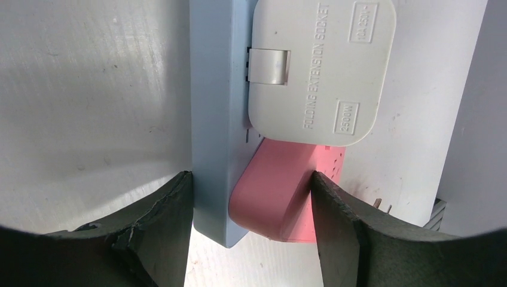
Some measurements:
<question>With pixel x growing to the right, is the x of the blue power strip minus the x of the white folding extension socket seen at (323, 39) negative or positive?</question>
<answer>Negative</answer>
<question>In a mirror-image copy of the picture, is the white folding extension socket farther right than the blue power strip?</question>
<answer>No</answer>
